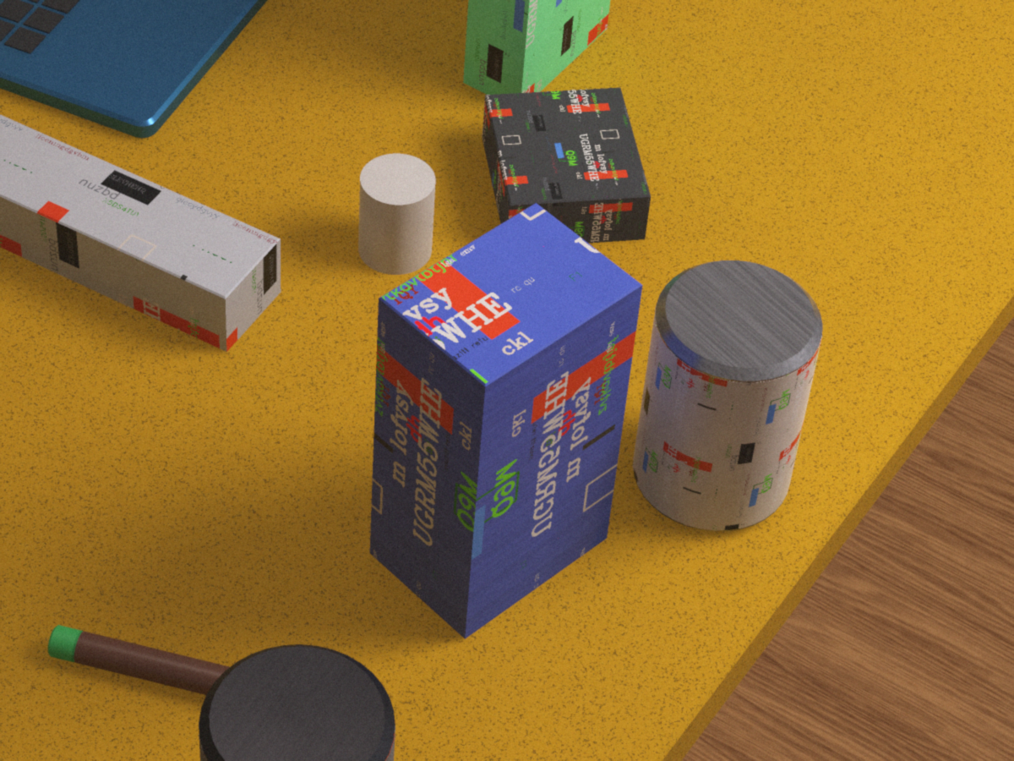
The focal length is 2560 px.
Based on the photo, the length of the cylinder at (396, 213) is estimated at 0.06m.
A grasp on the box at (499, 416) requires a jaw opening of about 0.11m.
By real-world size, the winner out of the box at (499, 416) and the can at (725, 394) is the box.
The camera sees the box at (499, 416) at a depth of 1.03m.
The physical width of the cylinder at (396, 213) comes out to 0.04m.
Edge to edge, the can at (725, 394) spans 0.07m.
